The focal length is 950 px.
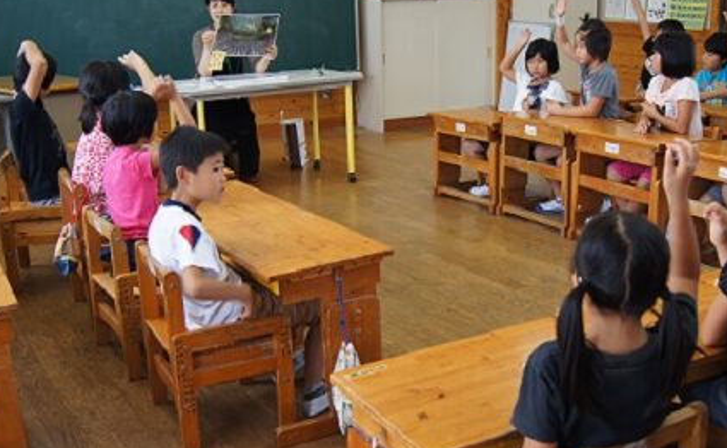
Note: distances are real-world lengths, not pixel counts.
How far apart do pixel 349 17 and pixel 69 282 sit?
14.9 feet

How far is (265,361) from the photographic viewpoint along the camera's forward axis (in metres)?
2.90

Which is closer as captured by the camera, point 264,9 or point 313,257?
point 313,257

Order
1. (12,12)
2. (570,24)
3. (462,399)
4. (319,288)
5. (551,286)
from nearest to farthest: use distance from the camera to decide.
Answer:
(462,399)
(319,288)
(551,286)
(12,12)
(570,24)

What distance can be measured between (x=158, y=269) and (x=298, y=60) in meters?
5.69

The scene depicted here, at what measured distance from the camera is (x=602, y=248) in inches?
63.0

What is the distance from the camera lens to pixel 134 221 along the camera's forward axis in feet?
11.3

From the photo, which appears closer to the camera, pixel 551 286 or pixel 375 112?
pixel 551 286

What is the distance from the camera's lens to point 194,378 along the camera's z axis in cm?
282

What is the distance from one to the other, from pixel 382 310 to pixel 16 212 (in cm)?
174

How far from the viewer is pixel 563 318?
159 cm

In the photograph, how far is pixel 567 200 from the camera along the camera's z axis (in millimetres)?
5063

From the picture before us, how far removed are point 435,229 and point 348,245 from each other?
2.41 m

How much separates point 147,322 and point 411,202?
3.03 metres

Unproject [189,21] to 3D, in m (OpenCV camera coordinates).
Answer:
(-1.42, -1.65, 7.71)

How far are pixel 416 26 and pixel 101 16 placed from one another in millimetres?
2685

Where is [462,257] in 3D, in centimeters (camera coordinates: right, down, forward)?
(51, 17, 480)

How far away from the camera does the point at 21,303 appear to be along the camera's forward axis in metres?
4.38

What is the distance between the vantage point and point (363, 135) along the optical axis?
27.0 ft

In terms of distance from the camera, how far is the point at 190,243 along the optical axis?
2.68 meters

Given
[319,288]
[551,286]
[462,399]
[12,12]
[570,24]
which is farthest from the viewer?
[570,24]

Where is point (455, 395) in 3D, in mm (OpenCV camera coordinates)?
(183, 340, 1874)

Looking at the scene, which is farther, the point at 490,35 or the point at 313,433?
the point at 490,35
